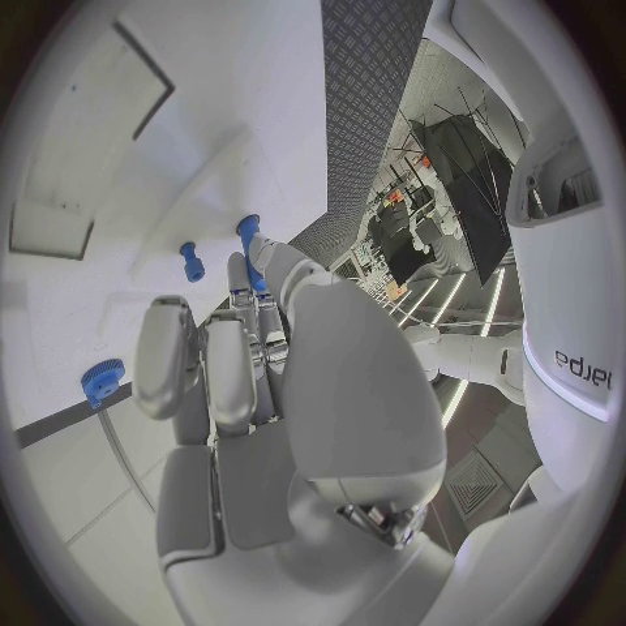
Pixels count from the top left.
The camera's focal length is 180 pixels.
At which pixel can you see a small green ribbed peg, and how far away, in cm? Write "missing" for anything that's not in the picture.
missing
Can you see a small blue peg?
Yes
